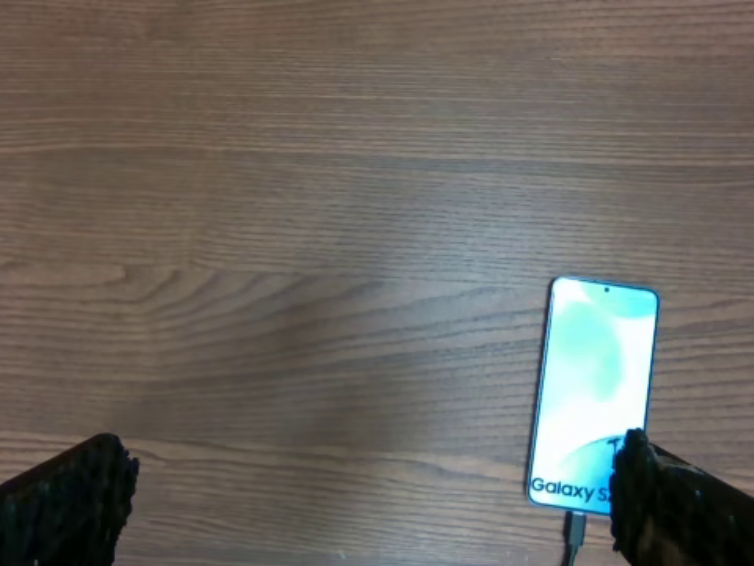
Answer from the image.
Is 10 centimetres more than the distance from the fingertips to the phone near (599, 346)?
no

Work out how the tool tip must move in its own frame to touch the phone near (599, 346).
15.3 centimetres to the right, 12.2 centimetres down and 22.8 centimetres forward

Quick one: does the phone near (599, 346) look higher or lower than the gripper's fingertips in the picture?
higher

